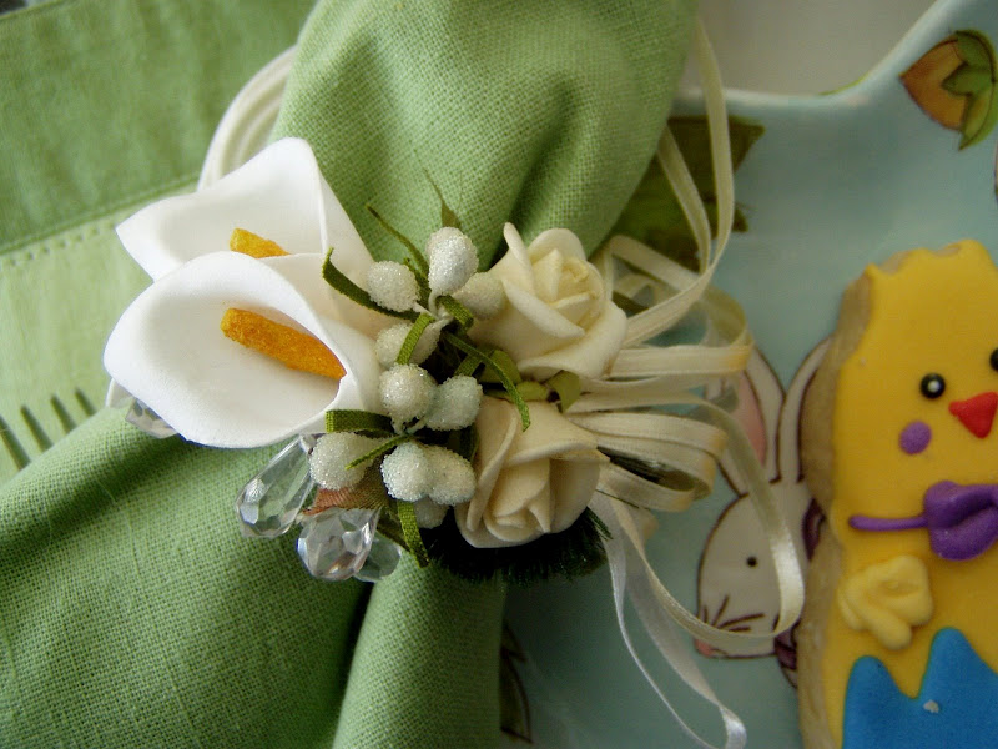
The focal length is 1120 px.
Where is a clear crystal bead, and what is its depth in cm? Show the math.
Location: (276, 493)
Endpoints: (248, 536), (310, 441)
Apparent size = sqrt((310 - 248)^2 + (536 - 441)^2) = 113 px
True size: about 1.4 cm
Distance = focal length * true size / apparent size = 1120 * 1.4 / 113 = 13.9 cm
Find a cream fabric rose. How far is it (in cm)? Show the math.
Location: (553, 308)
Endpoints: (510, 224), (588, 376)
Apparent size = sqrt((588 - 510)^2 + (376 - 224)^2) = 171 px
True size: about 2.1 cm
Distance = focal length * true size / apparent size = 1120 * 2.1 / 171 = 13.8 cm
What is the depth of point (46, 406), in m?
0.193
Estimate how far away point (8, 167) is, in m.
0.203
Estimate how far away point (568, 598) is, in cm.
19.4
